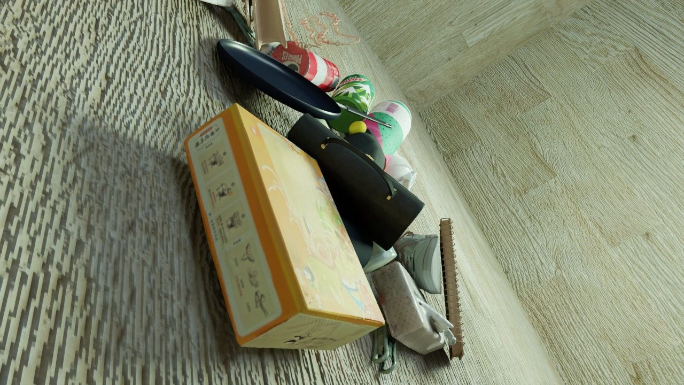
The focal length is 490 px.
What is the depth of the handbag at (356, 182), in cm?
55.7
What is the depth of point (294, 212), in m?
0.402
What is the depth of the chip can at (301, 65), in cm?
95.9
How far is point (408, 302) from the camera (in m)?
0.645
